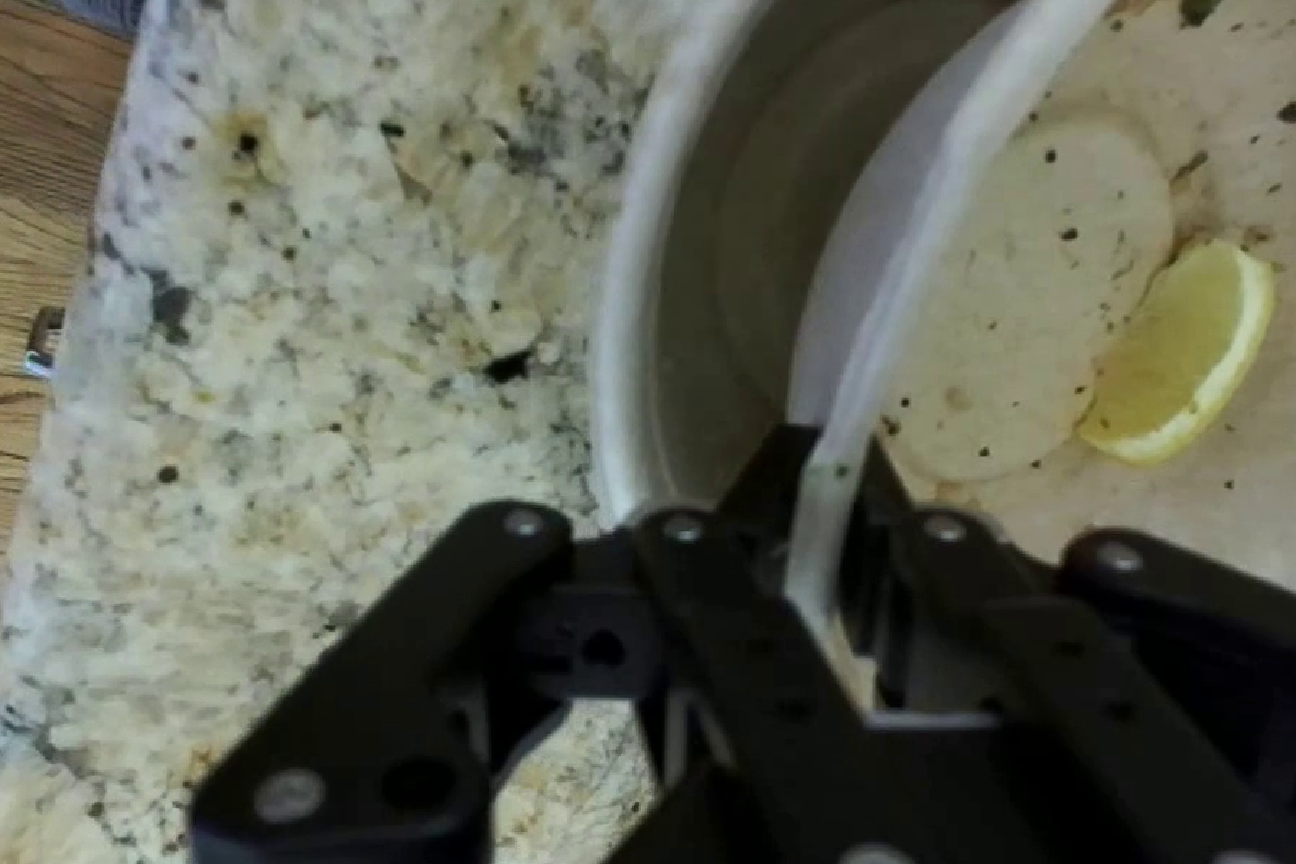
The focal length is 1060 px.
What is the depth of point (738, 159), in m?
0.207
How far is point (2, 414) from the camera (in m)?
1.085
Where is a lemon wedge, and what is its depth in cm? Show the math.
Pixel: (1182, 355)
Endpoints: (1111, 458), (1252, 254)
Apparent size = sqrt((1252 - 1111)^2 + (458 - 254)^2) = 248 px
Real size: about 5.4 cm
Distance from the camera = focal length * real size / apparent size = 1060 * 5.4 / 248 = 23.1 cm
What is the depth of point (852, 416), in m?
0.143
